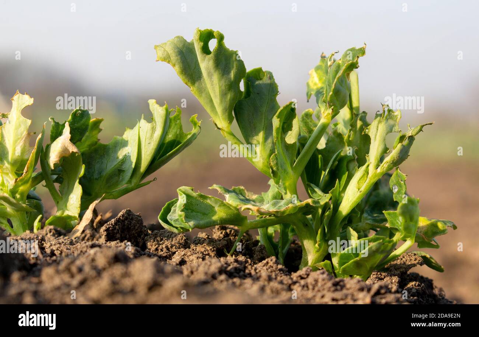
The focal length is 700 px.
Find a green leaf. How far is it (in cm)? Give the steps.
Pixel: (258, 115)
Endpoints: (257, 68), (259, 170)
Size in pixels = √((259 − 257)² + (170 − 68)²) = 102 px
Real size ≈ 3.5 cm
Distance from the camera = focal length × real size / size in pixels = 700 × 3.5 / 102 = 24.0 cm
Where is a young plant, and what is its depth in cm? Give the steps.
Pixel: (306, 156)
Endpoints: (155, 46), (440, 268)
Size in pixels = √((440 − 155)² + (268 − 46)²) = 361 px
Real size ≈ 12.3 cm
Distance from the camera = focal length × real size / size in pixels = 700 × 12.3 / 361 = 23.9 cm
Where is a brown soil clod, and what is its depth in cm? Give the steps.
Pixel: (126, 228)
Endpoints: (101, 227), (147, 231)
Size in pixels = √((147 − 101)² + (231 − 227)²) = 46 px
Real size ≈ 1.7 cm
Distance from the camera = focal length × real size / size in pixels = 700 × 1.7 / 46 = 25.9 cm
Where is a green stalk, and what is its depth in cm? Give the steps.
Pixel: (311, 145)
Endpoints: (294, 179), (330, 112)
Size in pixels = √((330 − 294)² + (179 − 112)²) = 76 px
Real size ≈ 2.6 cm
Distance from the camera = focal length × real size / size in pixels = 700 × 2.6 / 76 = 23.9 cm
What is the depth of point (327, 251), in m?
0.243
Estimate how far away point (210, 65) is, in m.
0.238
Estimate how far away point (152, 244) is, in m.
0.251
